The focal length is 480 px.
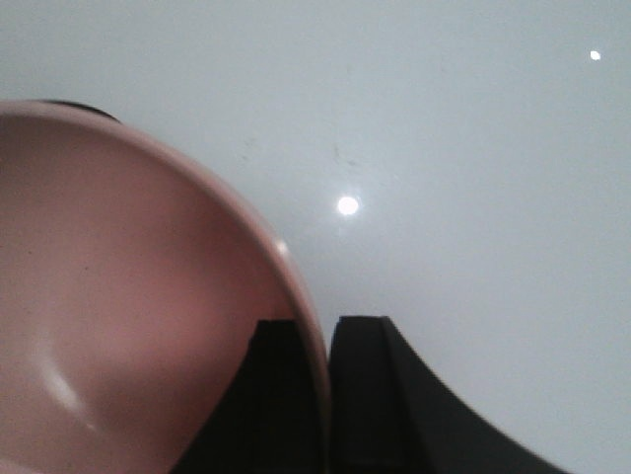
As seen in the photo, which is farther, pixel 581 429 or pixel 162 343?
pixel 581 429

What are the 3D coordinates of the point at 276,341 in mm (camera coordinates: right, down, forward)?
(-8, 26, 109)

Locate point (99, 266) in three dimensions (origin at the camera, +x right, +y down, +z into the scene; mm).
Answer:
(-69, 13, 158)

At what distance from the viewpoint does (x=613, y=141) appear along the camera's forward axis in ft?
1.358

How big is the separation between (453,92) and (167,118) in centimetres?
26.1

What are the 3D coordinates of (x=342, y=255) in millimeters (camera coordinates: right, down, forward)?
(23, 23, 371)

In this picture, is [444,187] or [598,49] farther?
[598,49]

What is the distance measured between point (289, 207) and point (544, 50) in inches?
11.56

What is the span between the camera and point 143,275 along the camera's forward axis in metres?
0.160

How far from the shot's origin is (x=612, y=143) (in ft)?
1.356

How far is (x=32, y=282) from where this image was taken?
0.511ft

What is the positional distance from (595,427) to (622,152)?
0.227 metres

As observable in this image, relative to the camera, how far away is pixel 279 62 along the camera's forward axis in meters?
0.471

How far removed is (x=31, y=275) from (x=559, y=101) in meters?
0.437

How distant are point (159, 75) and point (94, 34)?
0.314 ft

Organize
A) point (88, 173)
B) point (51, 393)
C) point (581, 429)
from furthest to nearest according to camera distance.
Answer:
point (581, 429)
point (51, 393)
point (88, 173)

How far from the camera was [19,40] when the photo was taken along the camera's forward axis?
49.5cm

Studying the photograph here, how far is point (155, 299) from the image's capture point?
162mm

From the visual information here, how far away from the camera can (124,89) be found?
460mm

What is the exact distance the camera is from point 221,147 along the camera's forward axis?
1.389ft

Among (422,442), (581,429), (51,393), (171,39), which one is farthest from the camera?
(171,39)

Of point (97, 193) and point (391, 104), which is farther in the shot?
point (391, 104)
